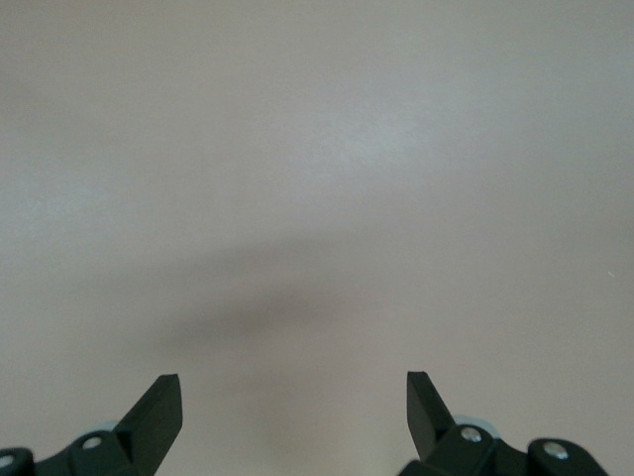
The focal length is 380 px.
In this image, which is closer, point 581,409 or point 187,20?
point 187,20

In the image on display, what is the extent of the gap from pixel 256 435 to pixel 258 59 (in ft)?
1.96

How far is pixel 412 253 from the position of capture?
23.65 inches

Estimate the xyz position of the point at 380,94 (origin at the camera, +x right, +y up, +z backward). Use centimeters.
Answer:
(9.1, 21.4, -56.5)

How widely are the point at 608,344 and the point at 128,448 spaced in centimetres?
73.5

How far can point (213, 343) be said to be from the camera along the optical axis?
61.1cm

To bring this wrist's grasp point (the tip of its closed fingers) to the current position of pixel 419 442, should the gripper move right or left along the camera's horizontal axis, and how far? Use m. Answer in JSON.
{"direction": "right", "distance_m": 0.045}

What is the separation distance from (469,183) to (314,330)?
0.33m

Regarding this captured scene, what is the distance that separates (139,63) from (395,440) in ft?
2.35

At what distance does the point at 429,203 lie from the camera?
592 millimetres

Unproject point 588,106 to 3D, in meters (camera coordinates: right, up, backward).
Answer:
(0.401, 0.198, -0.565)

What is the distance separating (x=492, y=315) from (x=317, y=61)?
0.48 meters

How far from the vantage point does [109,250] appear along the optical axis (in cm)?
59.7

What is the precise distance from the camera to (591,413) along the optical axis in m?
0.63

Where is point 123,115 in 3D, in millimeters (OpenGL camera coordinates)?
(-295, 187, -573)

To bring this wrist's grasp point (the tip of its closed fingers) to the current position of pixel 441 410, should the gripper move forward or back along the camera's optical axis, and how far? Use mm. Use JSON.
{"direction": "back", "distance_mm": 46}

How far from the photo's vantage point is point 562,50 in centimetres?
55.2

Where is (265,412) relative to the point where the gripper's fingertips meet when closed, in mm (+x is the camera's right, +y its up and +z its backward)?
(-77, -222, -460)

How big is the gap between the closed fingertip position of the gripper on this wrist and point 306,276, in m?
0.44

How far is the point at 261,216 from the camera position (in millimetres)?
593

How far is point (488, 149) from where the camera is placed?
58.0 cm

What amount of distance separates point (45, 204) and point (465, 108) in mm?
659

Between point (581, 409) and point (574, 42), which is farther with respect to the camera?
point (581, 409)

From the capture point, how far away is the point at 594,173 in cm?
58.1
